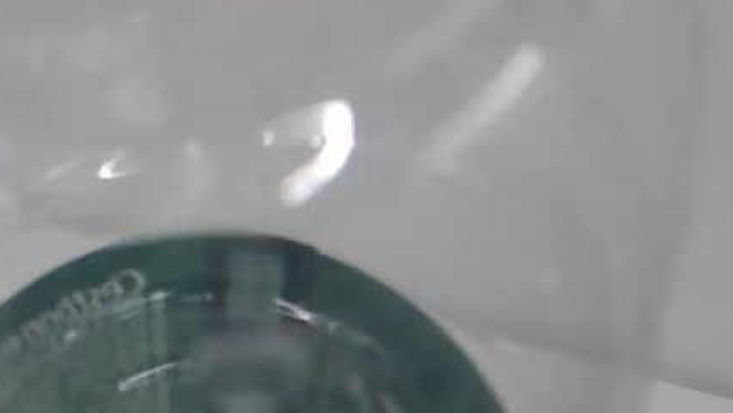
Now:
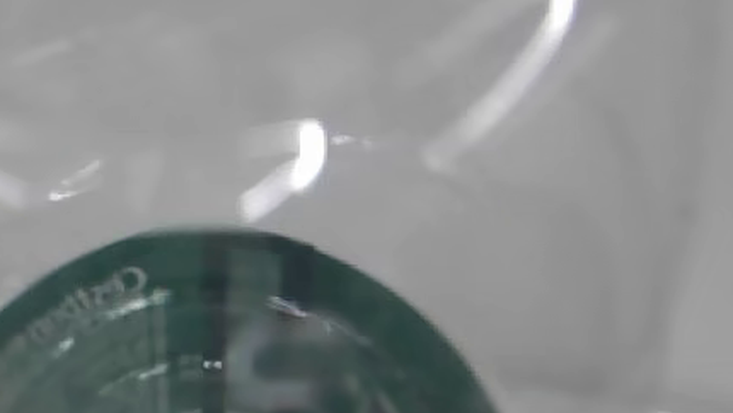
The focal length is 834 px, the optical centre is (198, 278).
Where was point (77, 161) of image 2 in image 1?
[121, 116]
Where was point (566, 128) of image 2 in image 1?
[571, 134]
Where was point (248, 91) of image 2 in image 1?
[281, 70]
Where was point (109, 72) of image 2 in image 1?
[155, 39]
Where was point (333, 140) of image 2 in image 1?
[355, 121]
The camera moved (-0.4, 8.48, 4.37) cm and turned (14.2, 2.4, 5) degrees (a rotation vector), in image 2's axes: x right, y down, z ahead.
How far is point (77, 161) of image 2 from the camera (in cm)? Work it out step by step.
In image 1: (121, 116)
Lens distortion: small
Without the rotation = (121, 116) rotated by (-14.2, -2.4, -5) degrees = (82, 333)
Shift in y = 333 - 161 = 172 px
Pixels from centre = 333 - 278 = 55 px
Depth = (focal length * move down - pixels from centre * move ahead) / shift = (834 * 8.48 - 55 * 4.37) / 172 = (7072.32 - 240.35) / 172 = 6831.97 / 172 = 39.7 cm
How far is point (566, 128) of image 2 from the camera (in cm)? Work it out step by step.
In image 1: (571, 134)
Lens distortion: small
Without the rotation = (571, 134) rotated by (-14.2, -2.4, -5) degrees = (520, 313)
Shift in y = 313 - 128 = 185 px
Pixels from centre = 313 - 278 = 35 px
Depth = (focal length * move down - pixels from centre * move ahead) / shift = (834 * 8.48 - 35 * 4.37) / 185 = (7072.32 - 152.95) / 185 = 6919.37 / 185 = 37.4 cm
